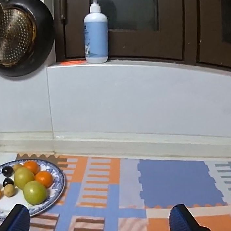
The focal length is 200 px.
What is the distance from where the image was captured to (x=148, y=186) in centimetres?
41.9

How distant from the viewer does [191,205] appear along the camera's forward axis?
1.177 feet

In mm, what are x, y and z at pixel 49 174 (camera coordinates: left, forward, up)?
(143, 404, -124)

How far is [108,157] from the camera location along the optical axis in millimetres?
529

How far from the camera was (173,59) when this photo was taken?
1.787 ft

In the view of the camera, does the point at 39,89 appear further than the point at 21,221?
Yes

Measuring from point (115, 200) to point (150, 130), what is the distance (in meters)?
0.234

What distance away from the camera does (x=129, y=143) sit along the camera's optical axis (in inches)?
21.19

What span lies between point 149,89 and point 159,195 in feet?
0.851

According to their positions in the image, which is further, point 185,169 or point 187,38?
point 187,38

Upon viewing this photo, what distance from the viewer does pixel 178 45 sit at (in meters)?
0.529

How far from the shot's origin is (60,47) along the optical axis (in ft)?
1.760

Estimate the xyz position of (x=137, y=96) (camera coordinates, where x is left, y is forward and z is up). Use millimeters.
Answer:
(-55, 512, 49)

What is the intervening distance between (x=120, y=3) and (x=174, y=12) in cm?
14.9

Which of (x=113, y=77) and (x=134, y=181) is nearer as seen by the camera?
(x=134, y=181)

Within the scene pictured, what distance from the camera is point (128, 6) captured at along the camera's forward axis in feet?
1.663

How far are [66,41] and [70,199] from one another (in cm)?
41.5
